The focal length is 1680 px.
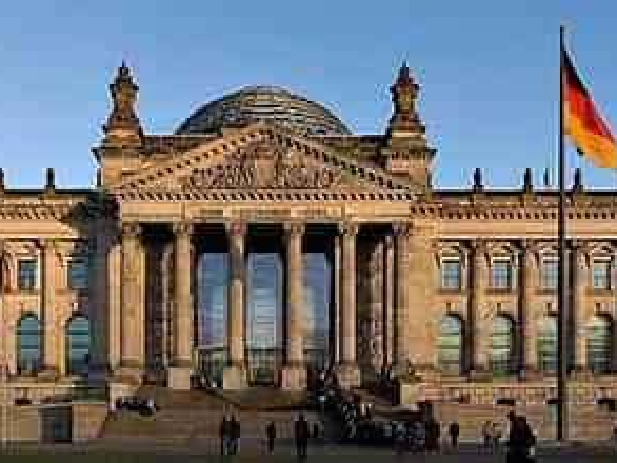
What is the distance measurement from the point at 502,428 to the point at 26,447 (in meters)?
22.8

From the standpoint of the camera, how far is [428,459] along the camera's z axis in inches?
2122

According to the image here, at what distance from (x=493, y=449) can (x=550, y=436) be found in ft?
34.1

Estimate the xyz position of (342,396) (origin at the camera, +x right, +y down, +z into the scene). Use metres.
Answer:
(1.59, 7.81, 79.32)

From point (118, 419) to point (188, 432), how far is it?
4191mm

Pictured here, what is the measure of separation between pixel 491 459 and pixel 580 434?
24245 mm

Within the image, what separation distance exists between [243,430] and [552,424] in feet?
46.1

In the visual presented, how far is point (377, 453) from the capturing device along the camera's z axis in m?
60.4

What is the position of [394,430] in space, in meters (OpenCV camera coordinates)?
(3.26, 7.52, 63.48)

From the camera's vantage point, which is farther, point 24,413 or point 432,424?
point 24,413

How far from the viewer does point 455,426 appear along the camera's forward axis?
7012 centimetres

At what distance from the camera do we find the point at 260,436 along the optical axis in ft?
242

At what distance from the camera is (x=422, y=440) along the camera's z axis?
62316 millimetres

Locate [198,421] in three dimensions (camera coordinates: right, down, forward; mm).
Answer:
(-4898, 8525, 74961)

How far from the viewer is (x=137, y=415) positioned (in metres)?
76.1

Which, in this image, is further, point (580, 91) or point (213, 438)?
point (213, 438)

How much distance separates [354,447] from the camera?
6738cm

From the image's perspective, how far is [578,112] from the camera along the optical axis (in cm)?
4956

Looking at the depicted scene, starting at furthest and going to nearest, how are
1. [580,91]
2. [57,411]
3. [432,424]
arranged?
[57,411] > [432,424] > [580,91]

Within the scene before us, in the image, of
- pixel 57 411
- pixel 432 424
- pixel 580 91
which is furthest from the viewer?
pixel 57 411

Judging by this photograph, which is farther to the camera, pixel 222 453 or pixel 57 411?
pixel 57 411

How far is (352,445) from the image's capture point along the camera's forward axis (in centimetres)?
6913

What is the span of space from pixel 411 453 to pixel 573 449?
6540mm
